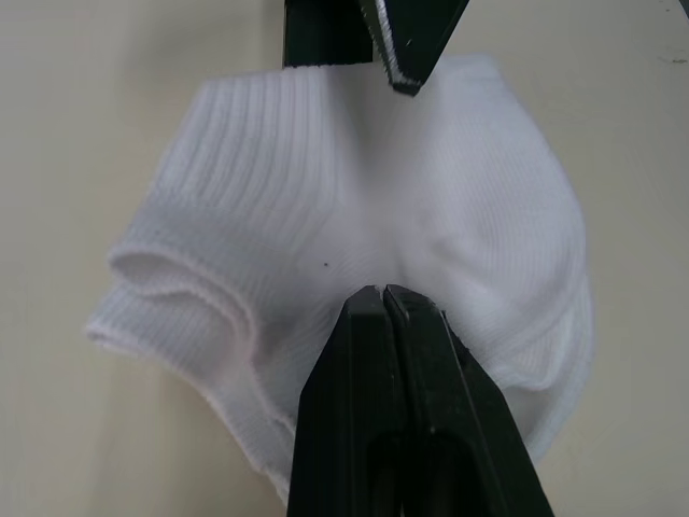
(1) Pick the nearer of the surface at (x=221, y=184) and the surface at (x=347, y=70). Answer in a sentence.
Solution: When the surface at (x=221, y=184) and the surface at (x=347, y=70) are compared by distance to the camera, the closer is the surface at (x=221, y=184).
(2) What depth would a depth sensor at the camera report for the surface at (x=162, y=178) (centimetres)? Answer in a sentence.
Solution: Relative to the camera, the surface at (x=162, y=178) sits at a depth of 9.2 centimetres.
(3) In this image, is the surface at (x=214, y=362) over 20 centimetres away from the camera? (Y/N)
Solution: N
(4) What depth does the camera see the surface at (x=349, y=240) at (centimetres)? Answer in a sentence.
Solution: The depth at the surface at (x=349, y=240) is 10.1 centimetres.
